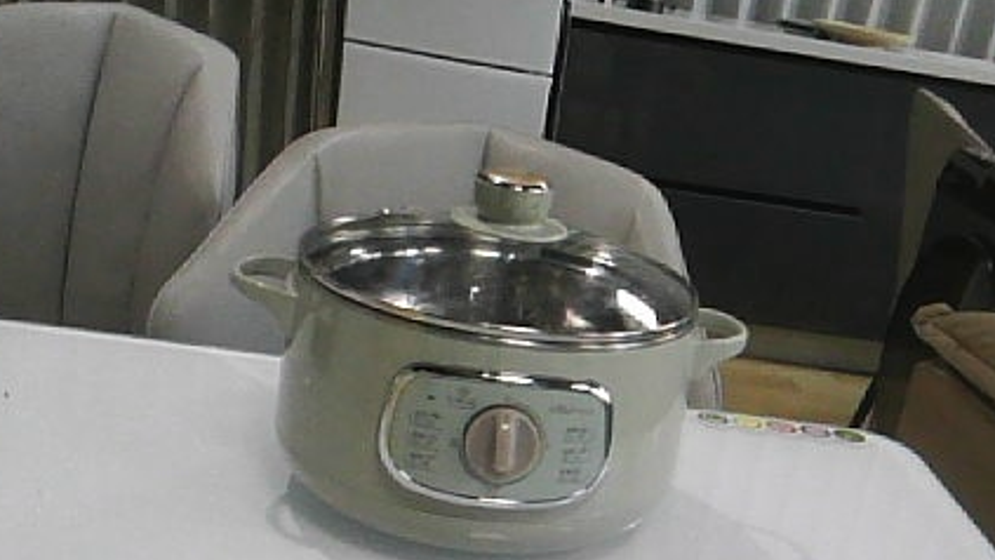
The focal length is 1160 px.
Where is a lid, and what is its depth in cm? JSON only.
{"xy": [579, 290], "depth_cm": 64.1}
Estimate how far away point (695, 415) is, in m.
0.92
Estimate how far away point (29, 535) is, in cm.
60.7
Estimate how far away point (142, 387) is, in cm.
80.1
